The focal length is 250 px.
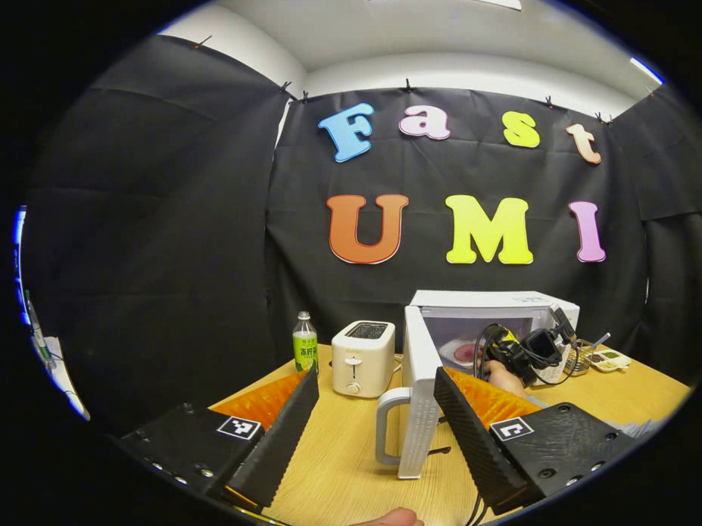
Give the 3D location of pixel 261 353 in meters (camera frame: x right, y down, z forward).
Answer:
(-0.367, 0.404, 0.861)

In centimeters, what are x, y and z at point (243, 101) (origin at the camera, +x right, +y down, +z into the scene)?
(-49.0, -76.6, 73.3)

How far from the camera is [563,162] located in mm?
665

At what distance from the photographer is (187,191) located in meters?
0.638

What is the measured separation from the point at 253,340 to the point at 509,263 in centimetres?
101.6

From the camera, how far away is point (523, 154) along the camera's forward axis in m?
0.743

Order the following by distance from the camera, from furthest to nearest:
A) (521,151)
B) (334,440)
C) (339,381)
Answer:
1. (521,151)
2. (339,381)
3. (334,440)

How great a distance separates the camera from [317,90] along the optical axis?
40.35 inches

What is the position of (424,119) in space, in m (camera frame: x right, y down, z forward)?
(0.303, -0.739, 0.873)

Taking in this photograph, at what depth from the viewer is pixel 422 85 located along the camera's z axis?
874 mm

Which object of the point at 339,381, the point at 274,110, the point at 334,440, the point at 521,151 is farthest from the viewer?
the point at 274,110

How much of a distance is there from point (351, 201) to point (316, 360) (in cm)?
65.1

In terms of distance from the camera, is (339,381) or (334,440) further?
(339,381)

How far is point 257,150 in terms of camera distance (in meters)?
0.841

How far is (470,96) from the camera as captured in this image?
0.794 m

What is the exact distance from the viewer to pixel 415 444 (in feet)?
0.555

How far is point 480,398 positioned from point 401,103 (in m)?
1.249

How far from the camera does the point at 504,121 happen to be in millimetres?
762

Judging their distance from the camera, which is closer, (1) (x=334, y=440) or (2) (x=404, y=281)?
(1) (x=334, y=440)

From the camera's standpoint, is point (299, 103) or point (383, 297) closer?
point (383, 297)

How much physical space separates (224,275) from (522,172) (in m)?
1.234

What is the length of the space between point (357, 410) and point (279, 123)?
122.1cm

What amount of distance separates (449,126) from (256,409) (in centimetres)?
116.4
